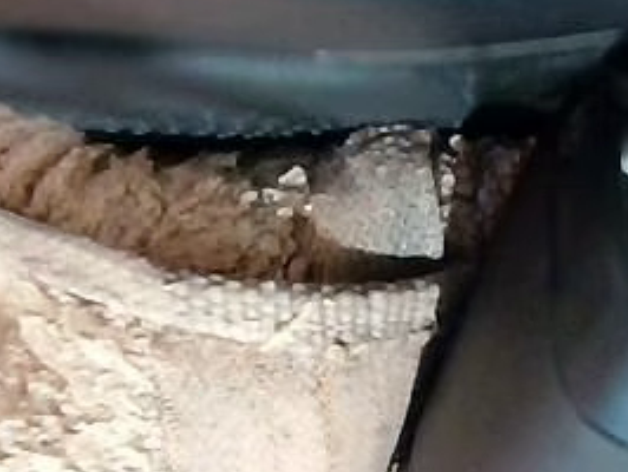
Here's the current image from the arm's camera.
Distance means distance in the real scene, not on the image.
Euclidean distance pixel (121, 60) to pixel (88, 395):
32 mm.
pixel (93, 392) range from camera:
74 mm.
pixel (501, 279) depth:
72 mm.
camera range to pixel (558, 341):
63 mm.
camera range to pixel (88, 395):
74 mm.
distance between pixel (93, 392) and pixel (558, 341):
46 mm.
pixel (131, 355) camera depth:
73 mm.
